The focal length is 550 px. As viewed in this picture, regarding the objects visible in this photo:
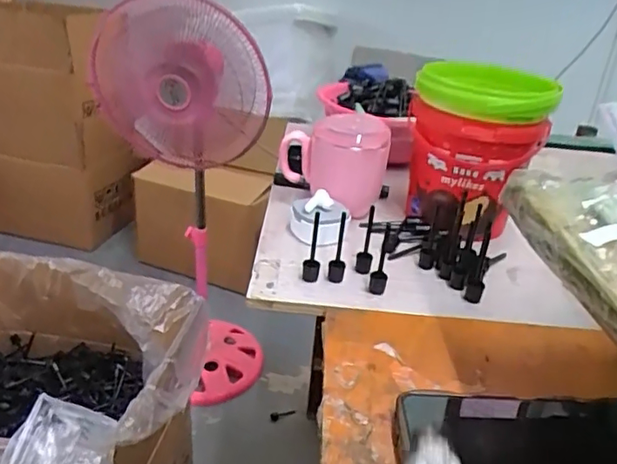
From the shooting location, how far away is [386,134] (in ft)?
1.78

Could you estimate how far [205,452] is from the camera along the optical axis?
3.763 feet

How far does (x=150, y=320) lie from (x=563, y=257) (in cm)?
71.5

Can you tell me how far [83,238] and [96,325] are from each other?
0.86m

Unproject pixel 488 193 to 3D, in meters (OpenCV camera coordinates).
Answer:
(0.176, -0.038, 0.536)

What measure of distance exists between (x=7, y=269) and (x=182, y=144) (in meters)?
0.38

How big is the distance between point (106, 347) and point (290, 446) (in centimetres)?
45.5

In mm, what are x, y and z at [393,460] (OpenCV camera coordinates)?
(48, 128, 308)

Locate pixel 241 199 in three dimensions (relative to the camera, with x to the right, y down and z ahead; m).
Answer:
(-0.184, -0.090, 1.516)

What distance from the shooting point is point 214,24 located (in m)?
0.98

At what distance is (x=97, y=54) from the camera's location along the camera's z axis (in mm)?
1025

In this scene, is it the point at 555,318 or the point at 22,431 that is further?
the point at 22,431

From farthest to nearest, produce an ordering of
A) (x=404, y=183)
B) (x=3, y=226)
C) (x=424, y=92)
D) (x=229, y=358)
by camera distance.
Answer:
1. (x=3, y=226)
2. (x=229, y=358)
3. (x=404, y=183)
4. (x=424, y=92)

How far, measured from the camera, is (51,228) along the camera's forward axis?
1.81 metres

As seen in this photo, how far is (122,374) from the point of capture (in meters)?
0.95

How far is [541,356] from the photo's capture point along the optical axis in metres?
0.40

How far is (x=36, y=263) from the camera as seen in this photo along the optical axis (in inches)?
36.49

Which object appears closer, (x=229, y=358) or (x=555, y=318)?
(x=555, y=318)

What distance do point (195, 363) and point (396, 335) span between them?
1.561 feet

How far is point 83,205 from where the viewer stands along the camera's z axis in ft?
5.54

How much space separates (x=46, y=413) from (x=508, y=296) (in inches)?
19.20

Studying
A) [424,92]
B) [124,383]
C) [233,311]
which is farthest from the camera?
[233,311]

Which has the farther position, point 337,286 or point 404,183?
point 404,183
